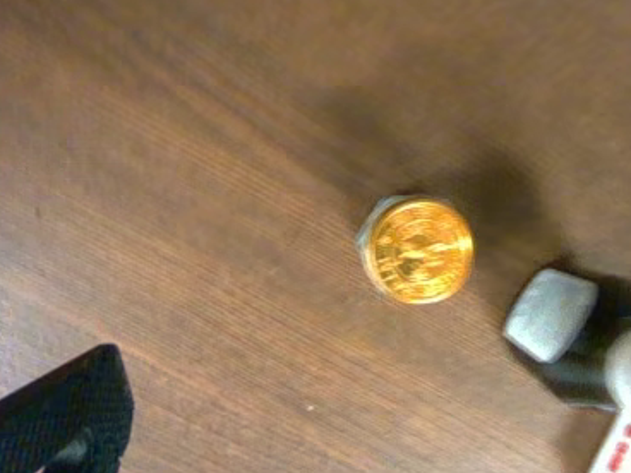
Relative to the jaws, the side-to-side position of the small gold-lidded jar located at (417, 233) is 0.7 cm to the right.
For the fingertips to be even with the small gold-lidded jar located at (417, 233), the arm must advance 10.8 cm.
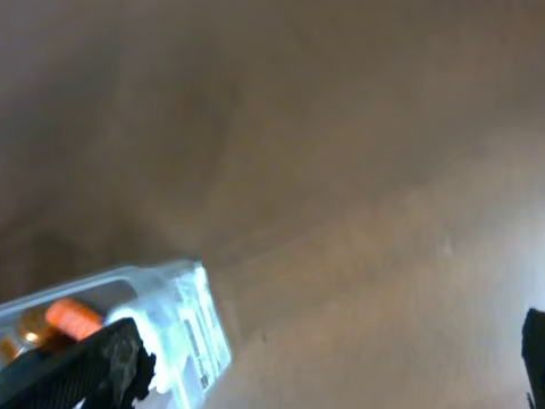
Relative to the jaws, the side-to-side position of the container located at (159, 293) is 11.7 cm to the left.
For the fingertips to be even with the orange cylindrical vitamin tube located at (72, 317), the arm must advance 19.6 cm.
